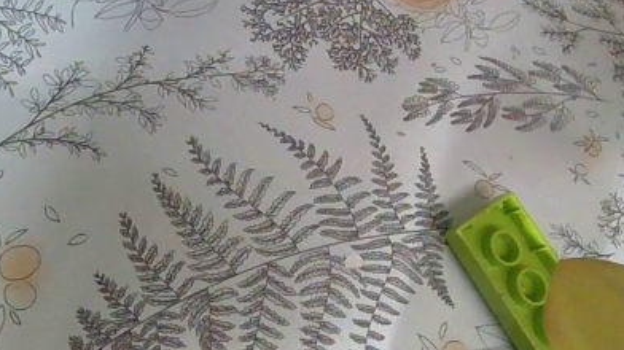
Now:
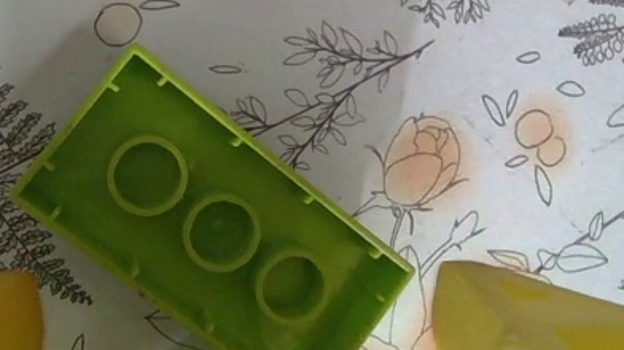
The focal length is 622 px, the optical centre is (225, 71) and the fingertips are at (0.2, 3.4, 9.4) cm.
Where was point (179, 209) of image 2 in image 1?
[517, 267]
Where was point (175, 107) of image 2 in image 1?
[515, 228]
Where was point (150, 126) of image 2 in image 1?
[507, 227]
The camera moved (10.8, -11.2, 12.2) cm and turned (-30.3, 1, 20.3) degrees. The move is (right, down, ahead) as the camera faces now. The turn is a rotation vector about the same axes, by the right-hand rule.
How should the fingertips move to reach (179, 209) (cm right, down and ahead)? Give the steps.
Match in image 1: (517, 267)
Lens distortion: small
With the camera's turn undone = (517, 267) rotated by (30.3, -1, -20.3) degrees = (501, -178)
Disparity in y = -178 - 209 = -387 px
Pixels from centre = -178 - 71 = -249 px
Depth = (focal length * move down - pixels from centre * move ahead) / disparity = (622 * (-11.2) - (-249) * 12.2) / (-387) = (-6966.4 - (-3037.8)) / (-387) = -3928.6 / (-387) = 10.2 cm
Right of the camera = (x - centre x) * depth / focal length = (179 - 225) * 10.2 / 622 = -0.8 cm
Down from the camera = (y - centre y) * depth / focal length = (209 - 71) * 10.2 / 622 = 2.3 cm
From the fingertips = (right, down, depth) - fingertips = (-0.8, 2.3, 10.2) - (0.2, 3.4, 9.4) = (-1.0, -1.1, 0.8) cm
If I closed now, would that point be between the fingertips? maybe
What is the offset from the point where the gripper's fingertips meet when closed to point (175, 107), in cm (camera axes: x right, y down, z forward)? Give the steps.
Match in image 1: (515, 228)
Lens distortion: small
With the camera's turn undone = (515, 228) rotated by (30.3, -1, -20.3) degrees = (494, -218)
Disparity in y = -218 - 107 = -325 px
Pixels from centre = -218 - 71 = -289 px
Depth = (focal length * move down - pixels from centre * move ahead) / disparity = (622 * (-11.2) - (-289) * 12.2) / (-325) = (-6966.4 - (-3525.8)) / (-325) = -3440.6 / (-325) = 10.6 cm
Right of the camera = (x - centre x) * depth / focal length = (175 - 225) * 10.6 / 622 = -0.9 cm
Down from the camera = (y - centre y) * depth / focal length = (107 - 71) * 10.6 / 622 = 0.6 cm
From the fingertips = (right, down, depth) - fingertips = (-0.9, 0.6, 10.6) - (0.2, 3.4, 9.4) = (-1.1, -2.8, 1.2) cm
If I closed now, would that point be between the fingertips? no
